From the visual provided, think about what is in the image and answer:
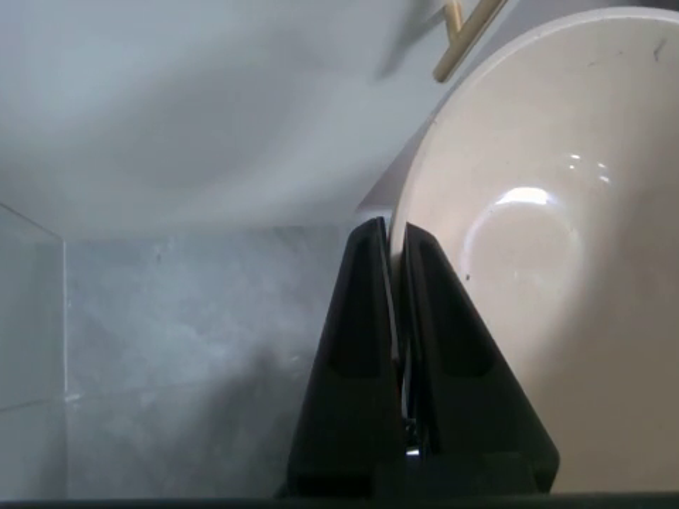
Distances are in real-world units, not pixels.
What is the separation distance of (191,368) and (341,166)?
1.417 ft

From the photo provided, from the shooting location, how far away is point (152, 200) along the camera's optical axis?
50.8cm

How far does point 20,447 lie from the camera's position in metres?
0.552

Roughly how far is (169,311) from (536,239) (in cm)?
66.3

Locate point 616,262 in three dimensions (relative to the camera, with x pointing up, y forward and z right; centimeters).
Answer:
(-0.3, 17.5, 10.8)

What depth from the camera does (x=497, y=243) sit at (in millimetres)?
174

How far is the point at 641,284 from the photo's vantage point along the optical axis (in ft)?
0.564

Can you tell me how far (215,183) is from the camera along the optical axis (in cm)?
48.3

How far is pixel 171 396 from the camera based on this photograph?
71.9cm

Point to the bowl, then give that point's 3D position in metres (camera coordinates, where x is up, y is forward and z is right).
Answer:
(614, 255), at (0.000, 0.175, 0.107)

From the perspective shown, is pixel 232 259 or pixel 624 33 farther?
pixel 232 259

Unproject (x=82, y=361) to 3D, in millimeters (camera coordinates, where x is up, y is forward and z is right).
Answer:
(-159, 696, -381)

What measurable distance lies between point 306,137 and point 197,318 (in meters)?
0.436

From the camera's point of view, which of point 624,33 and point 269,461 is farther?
point 269,461

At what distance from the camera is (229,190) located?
508mm

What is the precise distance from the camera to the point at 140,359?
28.18 inches

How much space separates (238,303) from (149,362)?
0.160 m
